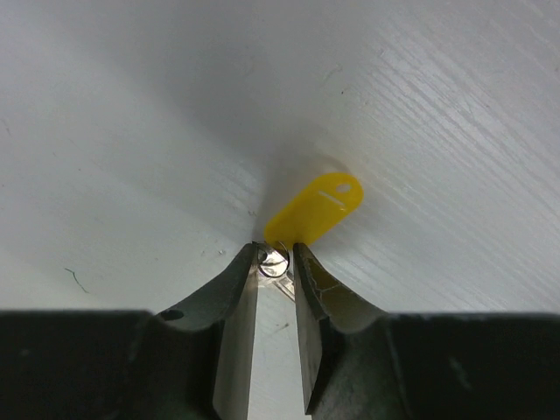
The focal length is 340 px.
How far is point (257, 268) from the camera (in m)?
0.143
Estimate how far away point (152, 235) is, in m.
0.162
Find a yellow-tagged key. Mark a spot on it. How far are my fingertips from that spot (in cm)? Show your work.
Where the fingertips would meet: at (275, 249), depth ≈ 14.9 cm
Yellow-tagged key: at (314, 211), depth ≈ 14.3 cm
Forward = object depth - fingertip depth = 14.3 - 14.9 = -0.6 cm
Right of the fingertips ≈ 1.6 cm
Down from the fingertips ≈ -1.7 cm
Distance = sqrt(forward^2 + right^2 + down^2) = sqrt((-0.6)^2 + 1.6^2 + (-1.7)^2) = 2.4 cm
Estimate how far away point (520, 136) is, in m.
0.122
